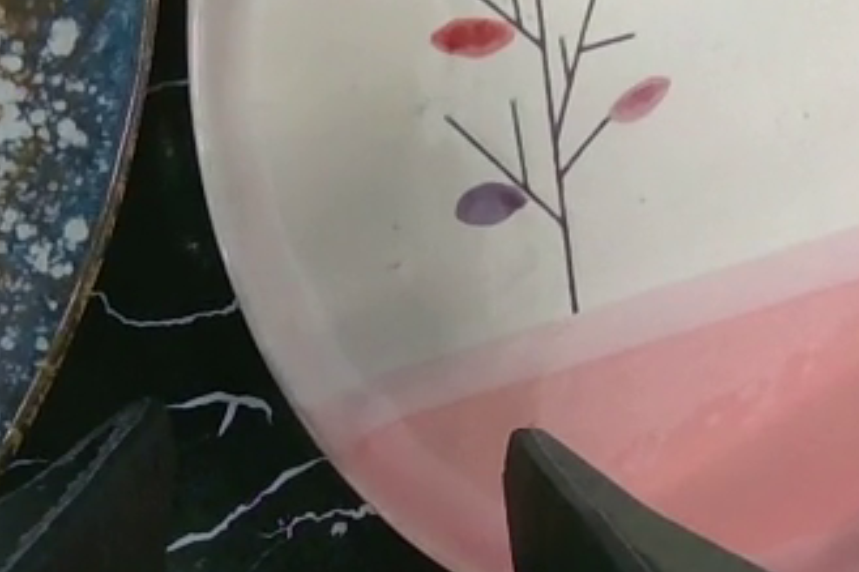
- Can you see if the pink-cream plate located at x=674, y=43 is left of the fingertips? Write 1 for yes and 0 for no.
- 0
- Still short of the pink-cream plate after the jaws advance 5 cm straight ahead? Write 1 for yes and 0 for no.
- 1
